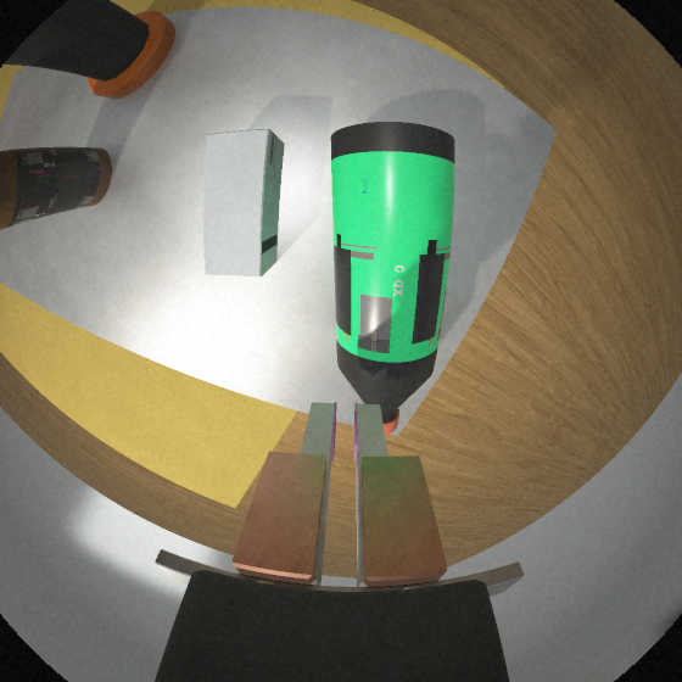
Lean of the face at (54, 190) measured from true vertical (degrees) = 0
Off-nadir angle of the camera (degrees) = 29
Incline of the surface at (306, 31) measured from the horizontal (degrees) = 0
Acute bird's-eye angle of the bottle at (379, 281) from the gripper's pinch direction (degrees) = 88
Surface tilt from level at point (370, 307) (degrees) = 27
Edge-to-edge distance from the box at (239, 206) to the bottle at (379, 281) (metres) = 0.033
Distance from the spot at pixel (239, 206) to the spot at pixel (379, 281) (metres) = 0.089
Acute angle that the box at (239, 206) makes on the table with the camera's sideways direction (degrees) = 84
